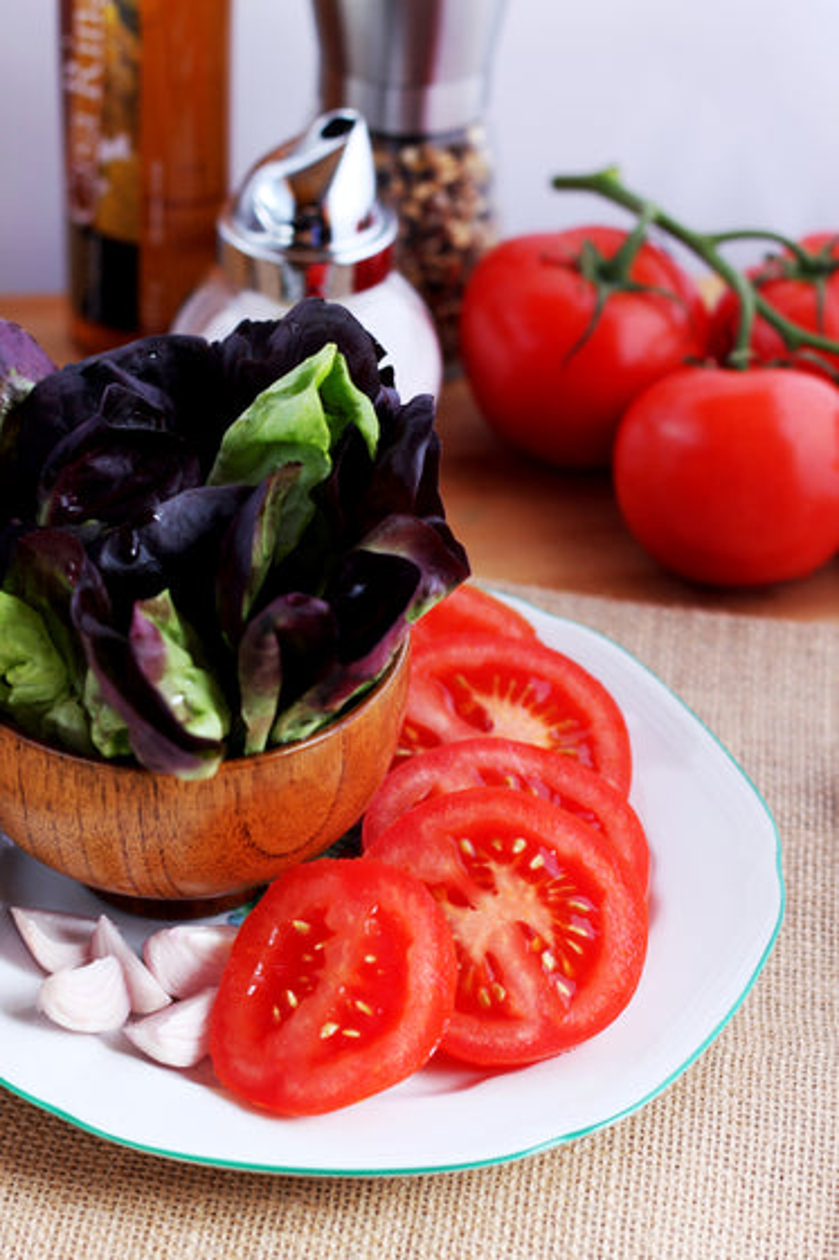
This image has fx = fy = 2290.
Of the jar lid @ (309, 217) and the tomato slice @ (511, 775), which has the smaller depth? The tomato slice.
How far is the whole red tomato @ (572, 338) away from the garlic clove @ (131, 966)? Round it. 0.29 meters.
Work out how far the garlic clove @ (131, 966) is from the camera's viewpoint. Round it. 0.52 meters.
Can you tell how far the green lettuce leaf @ (295, 435) is from the camera? Round it. 0.49 meters.
Planning a pinch grasp on the jar lid @ (309, 217): how wide is it? Round it. 0.05 meters.
0.037 meters of clearance, enough for the whole red tomato @ (572, 338)? No.
